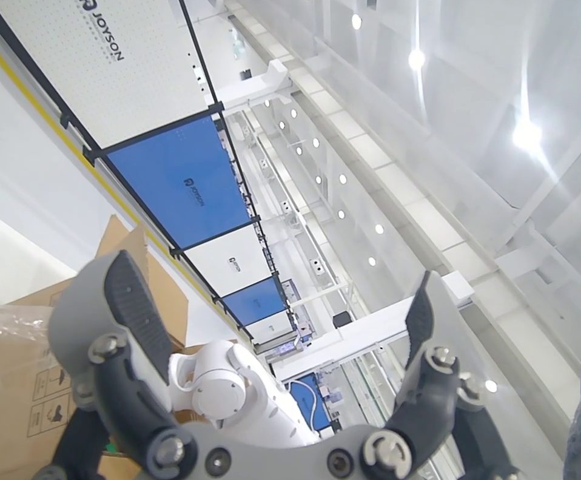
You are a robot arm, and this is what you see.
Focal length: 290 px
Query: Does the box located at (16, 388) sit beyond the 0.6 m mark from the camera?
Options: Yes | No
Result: No
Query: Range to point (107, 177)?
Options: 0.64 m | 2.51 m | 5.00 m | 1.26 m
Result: 2.51 m
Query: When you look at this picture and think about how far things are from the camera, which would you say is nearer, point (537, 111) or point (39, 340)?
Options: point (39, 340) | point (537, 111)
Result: point (39, 340)
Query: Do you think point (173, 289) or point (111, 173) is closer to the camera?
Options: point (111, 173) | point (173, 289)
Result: point (173, 289)
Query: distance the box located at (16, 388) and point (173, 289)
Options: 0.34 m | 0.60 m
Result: 0.34 m
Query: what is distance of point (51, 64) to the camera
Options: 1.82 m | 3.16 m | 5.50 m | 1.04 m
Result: 1.82 m
